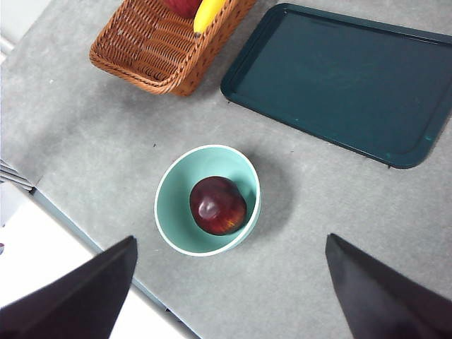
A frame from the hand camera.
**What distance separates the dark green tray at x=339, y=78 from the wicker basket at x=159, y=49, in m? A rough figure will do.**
approx 0.29 m

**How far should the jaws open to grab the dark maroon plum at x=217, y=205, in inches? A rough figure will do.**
Around 2 in, I'd say.

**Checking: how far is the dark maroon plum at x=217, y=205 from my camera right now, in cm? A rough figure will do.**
Close to 32 cm.

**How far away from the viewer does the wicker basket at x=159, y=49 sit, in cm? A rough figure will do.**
Looks like 51 cm.

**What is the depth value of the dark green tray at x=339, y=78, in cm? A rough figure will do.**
That's 38 cm.

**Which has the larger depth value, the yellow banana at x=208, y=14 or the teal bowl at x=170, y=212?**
Farther: the yellow banana

